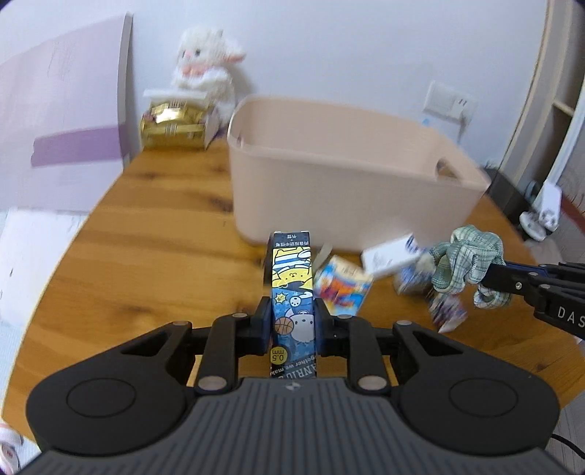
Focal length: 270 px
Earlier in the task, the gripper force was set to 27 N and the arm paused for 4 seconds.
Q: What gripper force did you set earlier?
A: I set the gripper force to 27 N.
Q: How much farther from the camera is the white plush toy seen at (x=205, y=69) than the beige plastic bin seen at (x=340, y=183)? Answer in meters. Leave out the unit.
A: 0.229
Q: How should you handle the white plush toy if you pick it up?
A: Grip its soft body gently.
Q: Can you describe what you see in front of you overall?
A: I see a wooden table with a large pale open bin on it and a number of small packages in front of the bin. A white plush toy and a gold package are behind it on the left. On the right, another black gripper is holding a grey-green cloth.
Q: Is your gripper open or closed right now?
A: My gripper is closed around an object.
